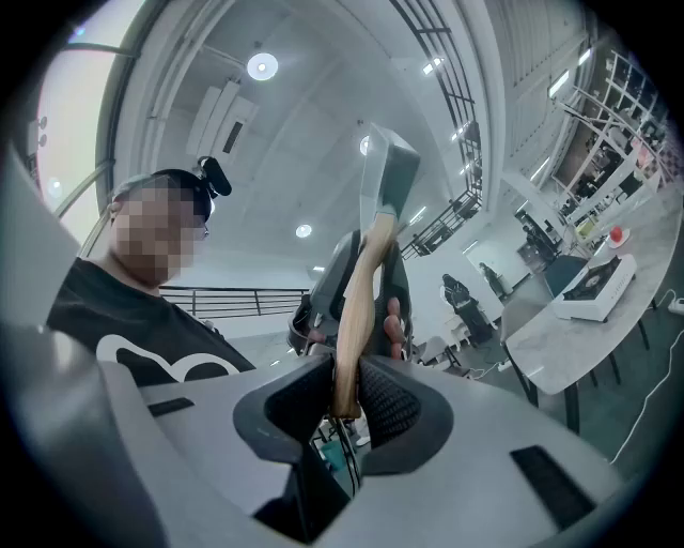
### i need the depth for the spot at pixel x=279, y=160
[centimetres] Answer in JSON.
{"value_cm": 363.6}

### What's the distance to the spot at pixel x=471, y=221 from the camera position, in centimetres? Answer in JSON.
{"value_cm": 444.6}

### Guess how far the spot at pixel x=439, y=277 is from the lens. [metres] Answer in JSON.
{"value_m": 3.834}

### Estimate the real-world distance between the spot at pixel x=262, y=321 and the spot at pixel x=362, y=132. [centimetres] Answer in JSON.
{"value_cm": 583.0}

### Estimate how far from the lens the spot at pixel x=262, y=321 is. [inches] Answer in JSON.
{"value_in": 137.2}

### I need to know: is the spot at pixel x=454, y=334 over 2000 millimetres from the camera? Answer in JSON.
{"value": true}

